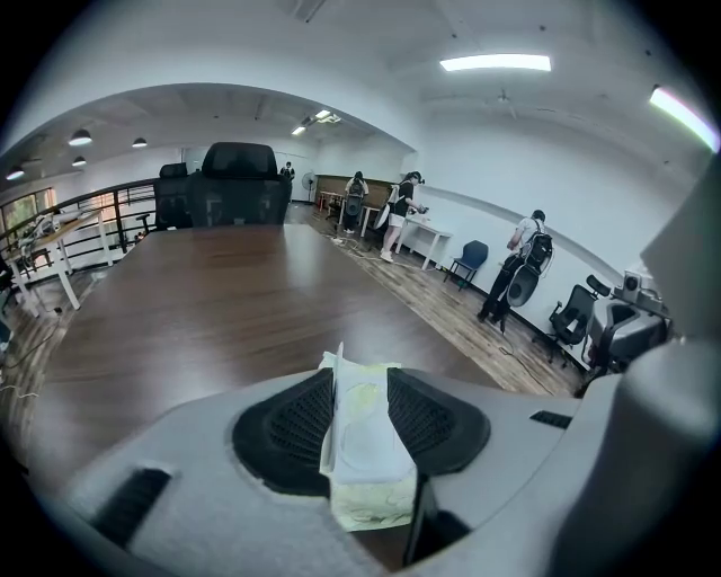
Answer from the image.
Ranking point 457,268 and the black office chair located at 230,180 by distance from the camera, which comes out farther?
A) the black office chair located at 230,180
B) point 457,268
B
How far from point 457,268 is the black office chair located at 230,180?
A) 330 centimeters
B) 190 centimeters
A
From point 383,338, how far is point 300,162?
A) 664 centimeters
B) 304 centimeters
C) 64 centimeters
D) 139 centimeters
A
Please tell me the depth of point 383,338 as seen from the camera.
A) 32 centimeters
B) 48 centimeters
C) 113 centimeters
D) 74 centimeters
A
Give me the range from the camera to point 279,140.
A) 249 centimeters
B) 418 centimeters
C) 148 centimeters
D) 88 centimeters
B
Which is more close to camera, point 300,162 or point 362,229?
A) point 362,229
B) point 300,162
A
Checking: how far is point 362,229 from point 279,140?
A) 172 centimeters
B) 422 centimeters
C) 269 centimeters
B
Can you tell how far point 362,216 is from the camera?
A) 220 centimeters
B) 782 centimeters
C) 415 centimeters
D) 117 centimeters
C
